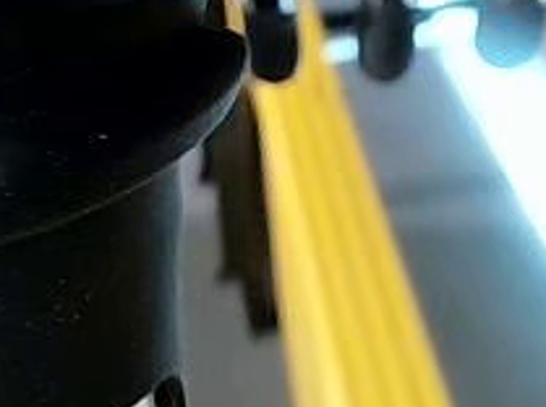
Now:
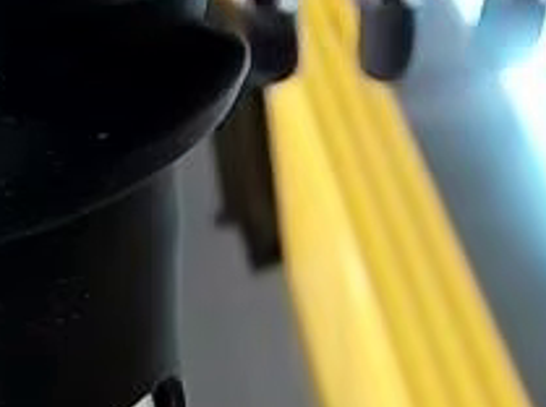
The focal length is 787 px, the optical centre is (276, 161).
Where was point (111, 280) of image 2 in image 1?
on the gripper
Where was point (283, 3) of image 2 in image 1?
on the gripper
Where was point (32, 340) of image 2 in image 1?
on the gripper
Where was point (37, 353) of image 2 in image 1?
on the gripper
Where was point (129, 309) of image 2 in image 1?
on the gripper
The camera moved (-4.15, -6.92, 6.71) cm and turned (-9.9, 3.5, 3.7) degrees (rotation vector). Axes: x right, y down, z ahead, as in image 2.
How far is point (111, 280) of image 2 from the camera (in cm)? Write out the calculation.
Same point in image 1: it moves with the camera, so can't triangulate
Depth ≈ 7.9 cm
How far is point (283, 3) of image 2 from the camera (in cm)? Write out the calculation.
Same point in image 1: it moves with the camera, so can't triangulate
Depth ≈ 16.8 cm
